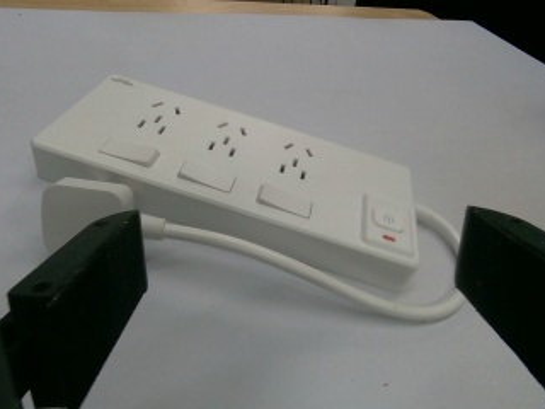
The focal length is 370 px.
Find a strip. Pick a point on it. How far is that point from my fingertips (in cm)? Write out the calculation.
Where the fingertips would meet: pixel (294, 229), depth ≈ 11.4 cm
Strip: pixel (242, 183), depth ≈ 20.3 cm
Forward = object depth − fingertip depth = 20.3 − 11.4 = 8.9 cm
Right of the fingertips ≈ -2.0 cm
Down from the fingertips ≈ -1.9 cm
Straight-line distance = √(forward² + right² + down²) = √(8.9² + (-2.0)² + (-1.9)²) = 9.3 cm
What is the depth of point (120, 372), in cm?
14.8
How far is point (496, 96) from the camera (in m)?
0.439
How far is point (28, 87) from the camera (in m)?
0.261
